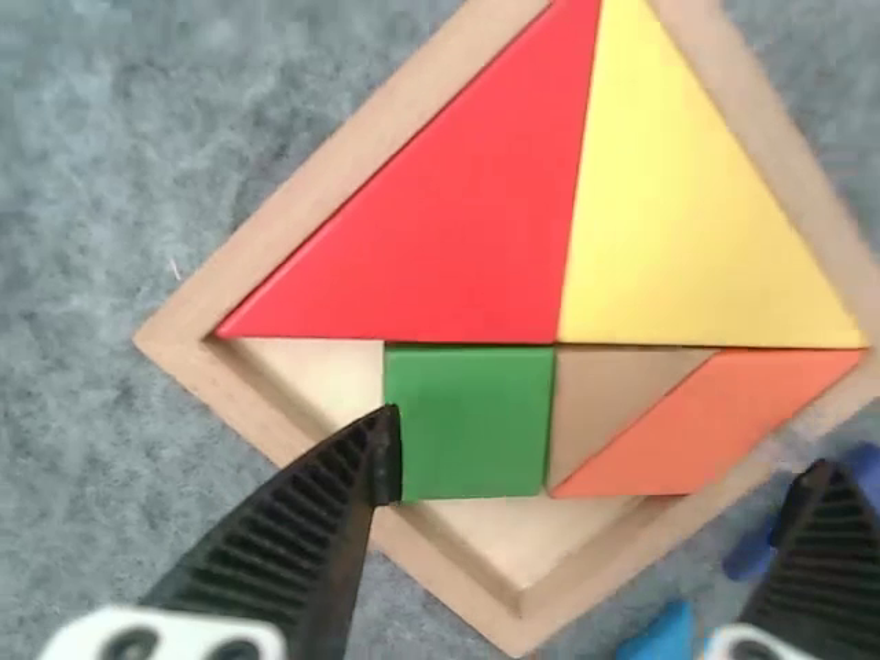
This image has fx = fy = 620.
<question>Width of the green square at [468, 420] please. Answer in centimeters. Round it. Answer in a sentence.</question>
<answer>From the image, the width of the green square at [468, 420] is estimated at 3 centimeters.</answer>
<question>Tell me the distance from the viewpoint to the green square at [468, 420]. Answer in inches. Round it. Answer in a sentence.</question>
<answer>The green square at [468, 420] is at a depth of 5 inches.</answer>
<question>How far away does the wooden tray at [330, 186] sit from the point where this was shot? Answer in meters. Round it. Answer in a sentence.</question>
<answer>The camera is separated from the wooden tray at [330, 186] by 0.12 meters.</answer>
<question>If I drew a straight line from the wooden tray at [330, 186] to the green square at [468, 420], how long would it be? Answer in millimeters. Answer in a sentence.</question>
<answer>The segment joining the wooden tray at [330, 186] and the green square at [468, 420] has a length of 57 millimeters.</answer>
